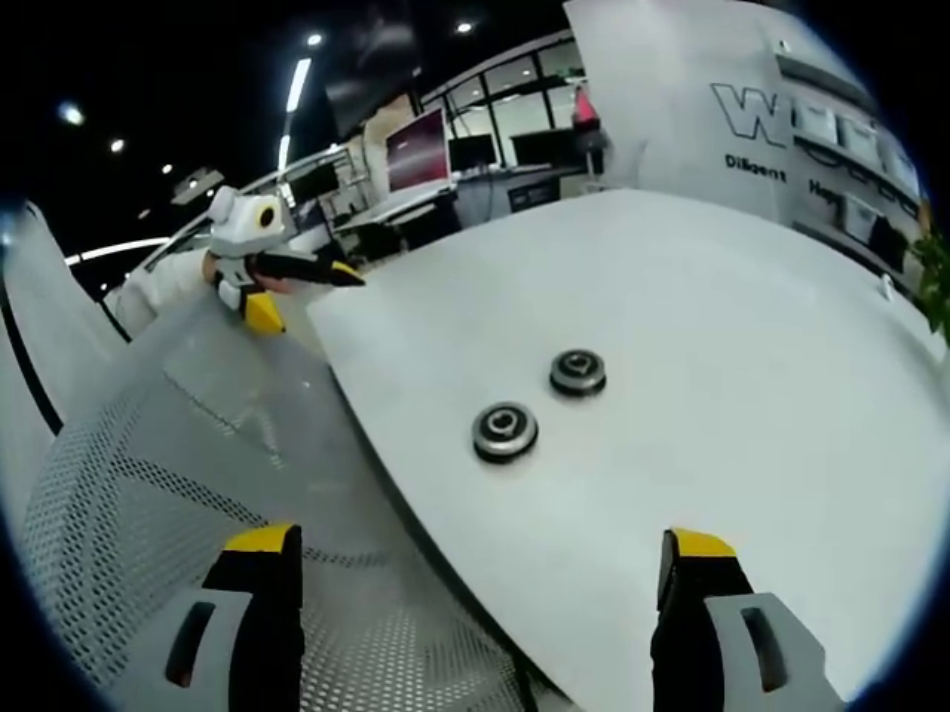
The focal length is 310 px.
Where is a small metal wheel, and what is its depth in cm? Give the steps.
Pixel: (506, 426)
Endpoints: (473, 447), (533, 417)
Apparent size = sqrt((533 - 473)^2 + (447 - 417)^2) = 67 px
Physical size: about 4.3 cm
Depth = focal length * physical size / apparent size = 310 * 4.3 / 67 = 19.9 cm
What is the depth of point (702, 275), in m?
0.344
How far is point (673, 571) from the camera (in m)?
0.067
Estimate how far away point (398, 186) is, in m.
0.835
